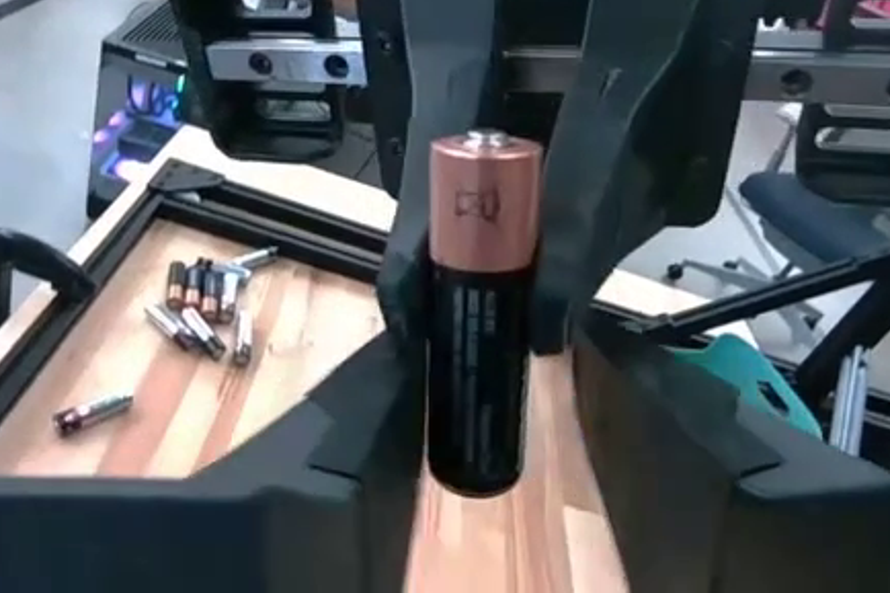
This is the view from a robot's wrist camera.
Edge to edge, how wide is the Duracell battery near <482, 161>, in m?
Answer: I'd put it at 0.013 m.
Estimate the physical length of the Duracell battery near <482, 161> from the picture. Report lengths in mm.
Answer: Maybe 51 mm.
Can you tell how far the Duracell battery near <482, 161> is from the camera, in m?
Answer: The depth is 0.079 m.
